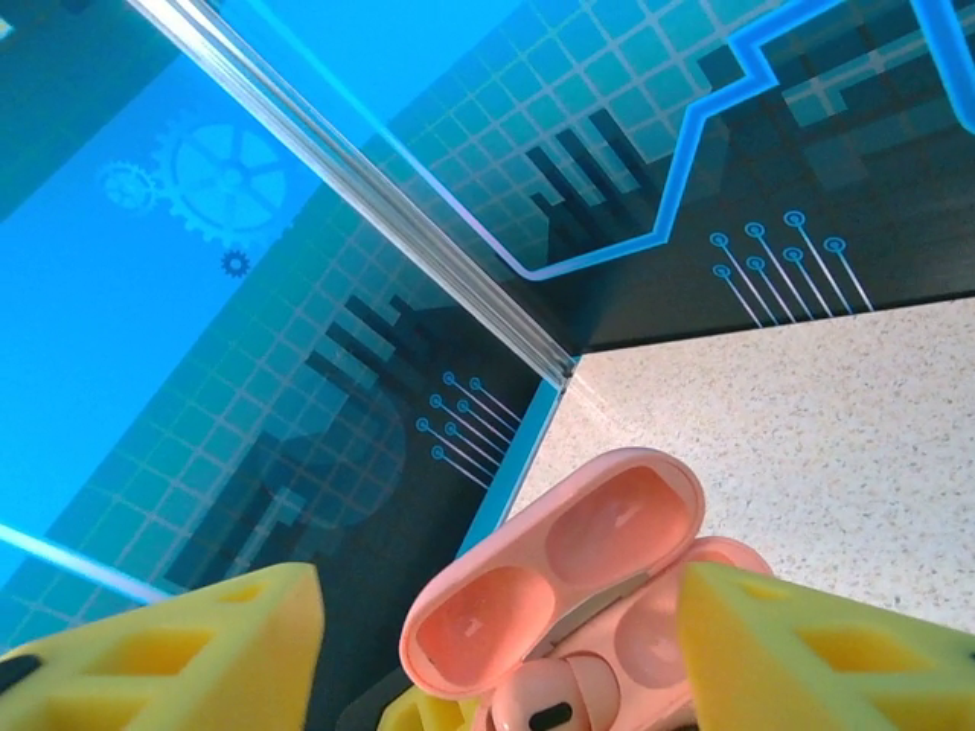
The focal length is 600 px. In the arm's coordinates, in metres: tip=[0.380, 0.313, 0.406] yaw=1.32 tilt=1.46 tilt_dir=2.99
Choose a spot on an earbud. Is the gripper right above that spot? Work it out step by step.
Earbud: pixel (567, 693)
Spot straight below the gripper: (605, 664)
Error right in the picture ≈ -0.008 m
Error up in the picture ≈ -0.003 m
Picture right, in the arm's axes = (cos(yaw), sin(yaw)) = (cos(1.32), sin(1.32)) = (0.248, 0.969)
Picture up, in the arm's axes = (-sin(yaw), cos(yaw)) = (-0.969, 0.248)
Move = error right × picture right + error up × picture up = -0.008 × (0.248, 0.969) + (-0.003) × (-0.969, 0.248) = (0.001, -0.008) m
Goal = tip + move = (0.380, 0.313) + (0.001, -0.008) = (0.381, 0.305) m
Length of the move = √(0.001² + (-0.008)²) = 0.008 m
Lined up (within 0.02 m)? 0.008 < 0.02, so yes
